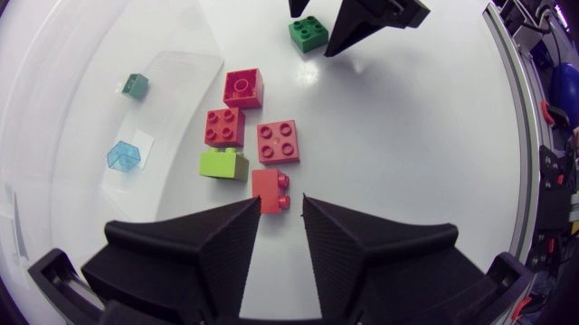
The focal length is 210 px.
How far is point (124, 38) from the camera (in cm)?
8.8
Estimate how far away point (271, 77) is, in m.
0.199
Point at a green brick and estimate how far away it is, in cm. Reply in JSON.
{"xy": [308, 33], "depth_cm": 18.2}
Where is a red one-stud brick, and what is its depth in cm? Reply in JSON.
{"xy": [242, 88], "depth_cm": 18.6}
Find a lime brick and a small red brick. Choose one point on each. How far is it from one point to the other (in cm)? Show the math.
Lime brick: at (224, 164), depth ≈ 15.3 cm
Small red brick: at (270, 191), depth ≈ 14.2 cm
Gap across the image ≈ 4.0 cm
Depth gap = 15.3 - 14.2 = 1.1 cm
Distance = √(gap across the image² + depth gap²) = √(4.0² + 1.1²) = 4.1 cm
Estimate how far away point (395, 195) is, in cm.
15.3
